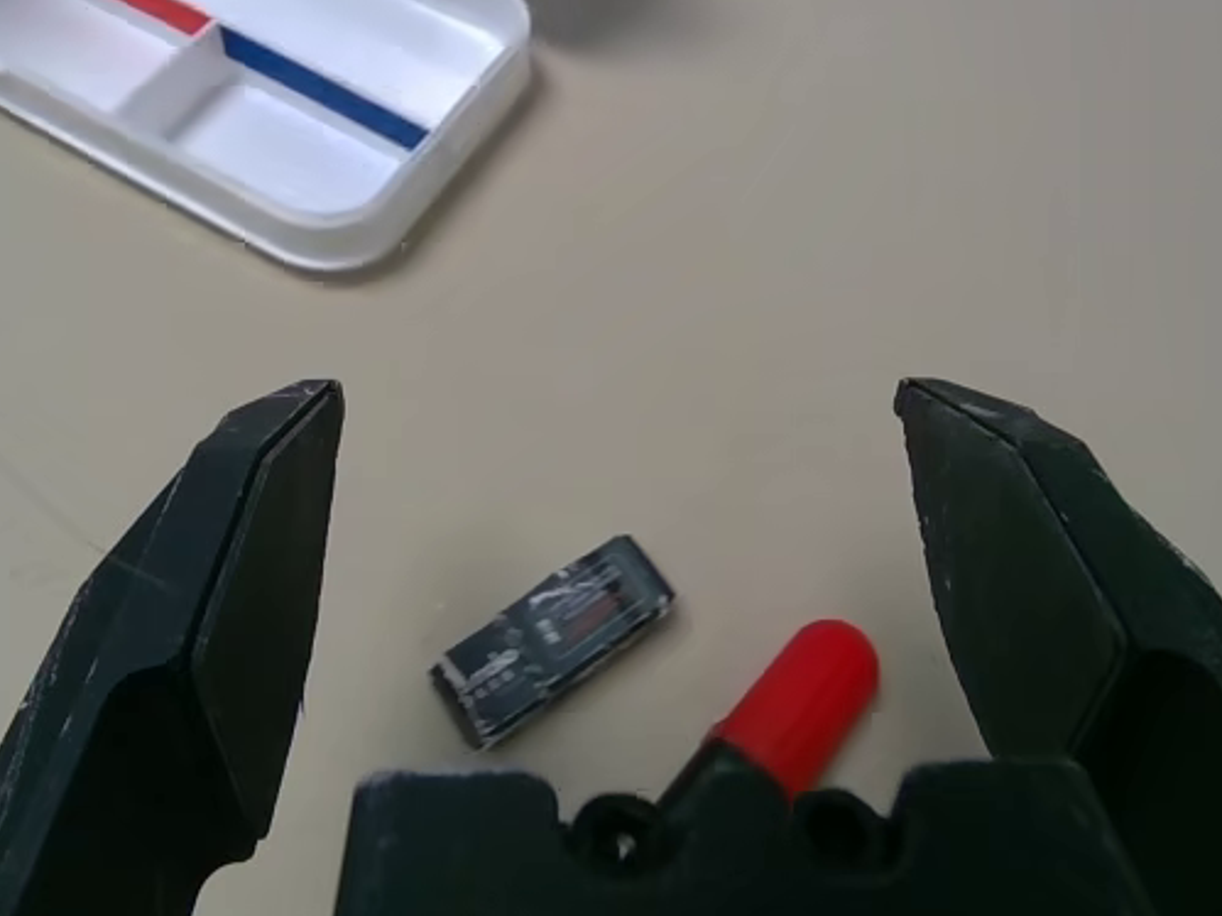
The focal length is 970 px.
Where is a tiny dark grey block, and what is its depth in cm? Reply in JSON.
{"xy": [554, 635], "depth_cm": 16.3}
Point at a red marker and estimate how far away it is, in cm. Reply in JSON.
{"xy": [792, 696], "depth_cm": 16.6}
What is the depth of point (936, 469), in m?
0.112
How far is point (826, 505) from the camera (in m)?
0.192
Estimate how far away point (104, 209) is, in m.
0.209
